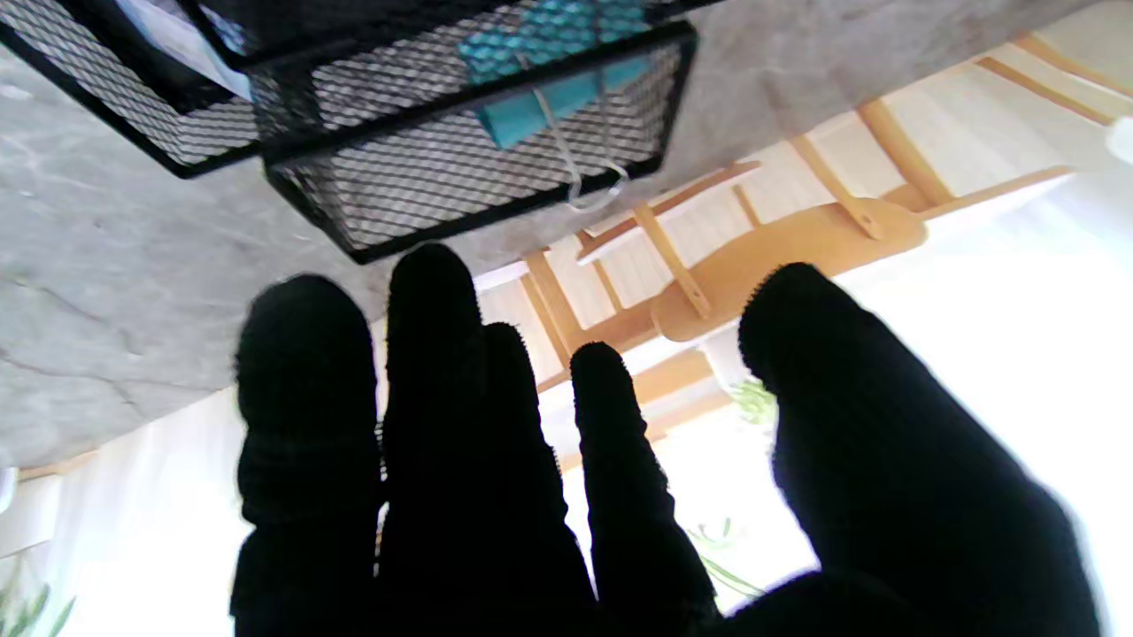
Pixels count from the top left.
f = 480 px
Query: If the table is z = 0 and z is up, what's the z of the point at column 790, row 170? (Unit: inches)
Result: Its height is 1.0 inches.
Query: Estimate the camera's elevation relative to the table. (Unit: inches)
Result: It's 6.9 inches up.
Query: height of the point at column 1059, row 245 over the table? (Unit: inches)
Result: It's 5.9 inches up.
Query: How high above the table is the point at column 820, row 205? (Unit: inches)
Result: Its height is 2.5 inches.
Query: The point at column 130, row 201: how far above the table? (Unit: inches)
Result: Its height is 0.0 inches.
